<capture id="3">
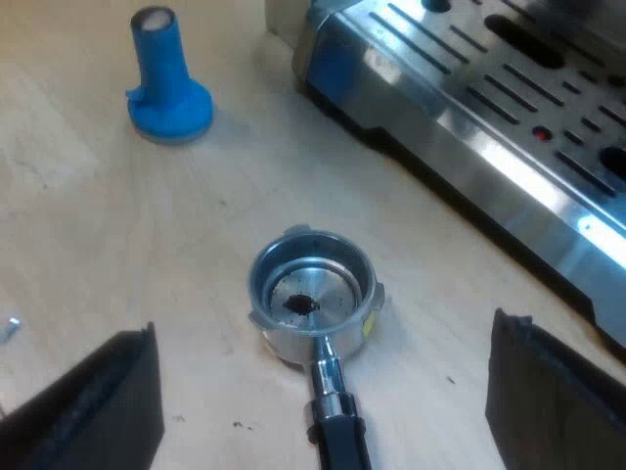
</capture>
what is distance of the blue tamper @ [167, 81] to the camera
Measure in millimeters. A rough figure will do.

346

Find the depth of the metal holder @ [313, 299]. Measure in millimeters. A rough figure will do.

296

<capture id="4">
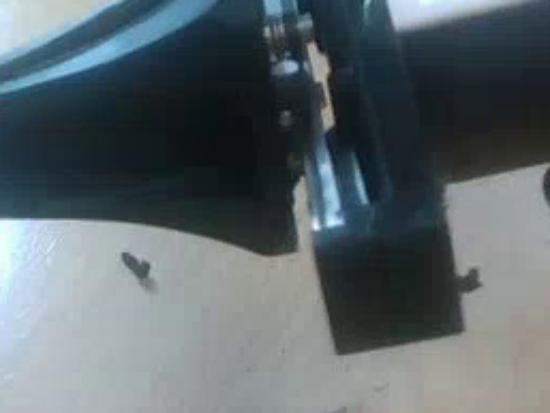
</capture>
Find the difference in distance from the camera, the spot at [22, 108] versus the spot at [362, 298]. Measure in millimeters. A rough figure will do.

51

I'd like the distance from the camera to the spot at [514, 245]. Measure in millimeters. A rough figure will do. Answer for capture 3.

346

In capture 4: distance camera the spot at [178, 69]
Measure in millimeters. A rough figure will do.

233

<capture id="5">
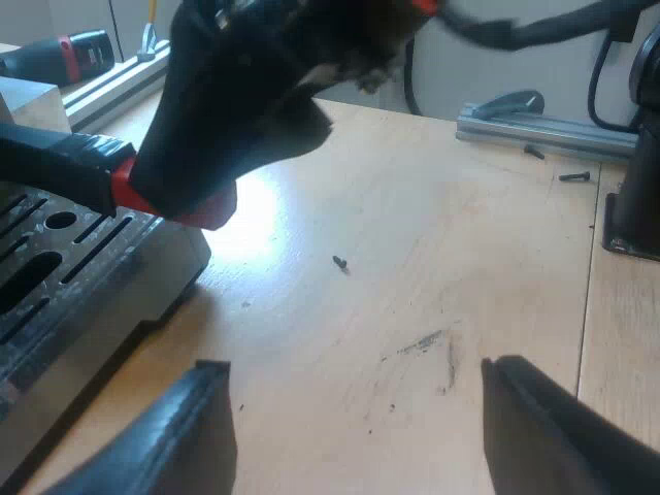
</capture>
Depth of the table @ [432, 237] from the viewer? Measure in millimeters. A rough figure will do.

483

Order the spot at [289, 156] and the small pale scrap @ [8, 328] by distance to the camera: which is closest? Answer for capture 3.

small pale scrap @ [8, 328]

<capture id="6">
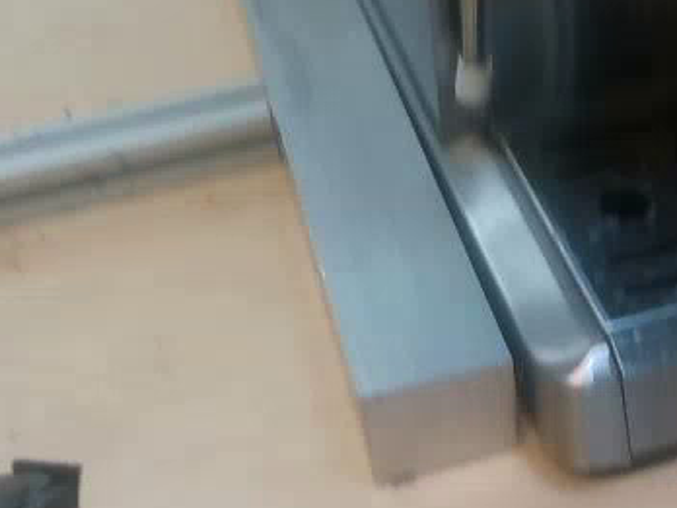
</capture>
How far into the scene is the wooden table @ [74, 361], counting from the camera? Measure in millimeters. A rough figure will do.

461

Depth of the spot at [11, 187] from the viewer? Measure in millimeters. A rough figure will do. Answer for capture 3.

345

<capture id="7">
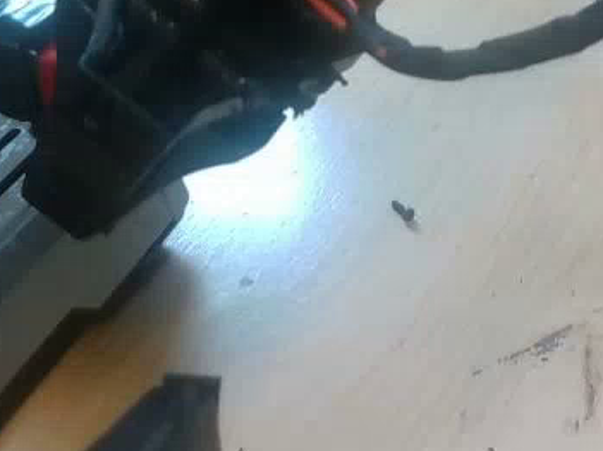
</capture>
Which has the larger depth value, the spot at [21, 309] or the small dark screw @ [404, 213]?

small dark screw @ [404, 213]

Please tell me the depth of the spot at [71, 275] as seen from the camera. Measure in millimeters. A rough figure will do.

378

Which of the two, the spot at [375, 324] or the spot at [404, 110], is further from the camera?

spot at [404, 110]

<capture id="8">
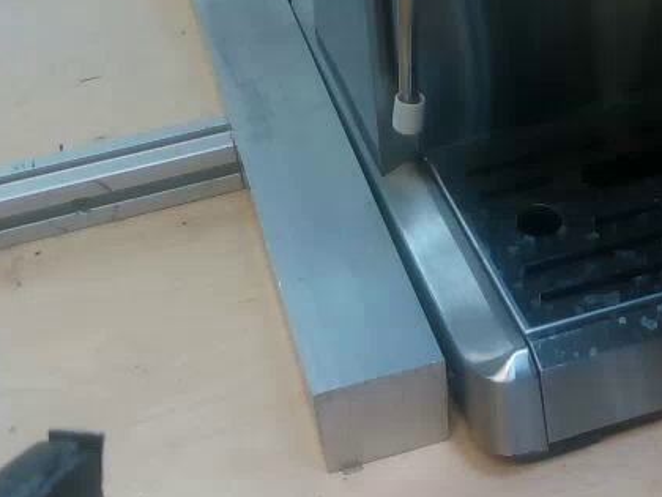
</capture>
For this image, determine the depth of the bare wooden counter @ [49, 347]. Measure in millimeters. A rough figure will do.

440

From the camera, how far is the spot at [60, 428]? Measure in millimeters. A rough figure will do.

406

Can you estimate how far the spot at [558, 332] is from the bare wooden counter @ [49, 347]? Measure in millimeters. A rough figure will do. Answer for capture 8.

232

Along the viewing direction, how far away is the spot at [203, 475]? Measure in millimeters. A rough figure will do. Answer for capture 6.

414

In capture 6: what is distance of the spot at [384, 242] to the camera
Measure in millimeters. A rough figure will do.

412

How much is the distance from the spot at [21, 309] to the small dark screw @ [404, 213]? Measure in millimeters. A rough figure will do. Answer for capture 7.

170

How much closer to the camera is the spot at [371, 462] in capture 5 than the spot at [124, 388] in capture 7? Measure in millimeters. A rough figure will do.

56

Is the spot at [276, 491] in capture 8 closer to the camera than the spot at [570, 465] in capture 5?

No.

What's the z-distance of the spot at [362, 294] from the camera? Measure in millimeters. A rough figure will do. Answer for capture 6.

396

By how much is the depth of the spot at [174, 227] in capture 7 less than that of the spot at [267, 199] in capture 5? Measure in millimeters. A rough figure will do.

85

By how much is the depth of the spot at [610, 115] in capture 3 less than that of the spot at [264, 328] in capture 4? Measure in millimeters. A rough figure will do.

102

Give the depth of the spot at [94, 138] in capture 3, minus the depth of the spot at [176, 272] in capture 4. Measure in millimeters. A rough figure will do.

-83

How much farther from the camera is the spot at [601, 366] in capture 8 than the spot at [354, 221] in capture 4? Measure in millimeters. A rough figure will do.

149

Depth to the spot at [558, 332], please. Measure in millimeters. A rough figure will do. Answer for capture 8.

342

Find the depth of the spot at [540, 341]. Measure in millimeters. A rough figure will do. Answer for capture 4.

439

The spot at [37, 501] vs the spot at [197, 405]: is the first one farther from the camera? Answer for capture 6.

No.

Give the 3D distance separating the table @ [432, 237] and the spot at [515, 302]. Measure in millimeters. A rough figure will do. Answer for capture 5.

87

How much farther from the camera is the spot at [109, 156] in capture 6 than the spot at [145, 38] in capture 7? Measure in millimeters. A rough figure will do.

253

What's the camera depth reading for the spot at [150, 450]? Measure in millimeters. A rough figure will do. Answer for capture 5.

86

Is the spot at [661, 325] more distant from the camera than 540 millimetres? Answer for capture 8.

No.

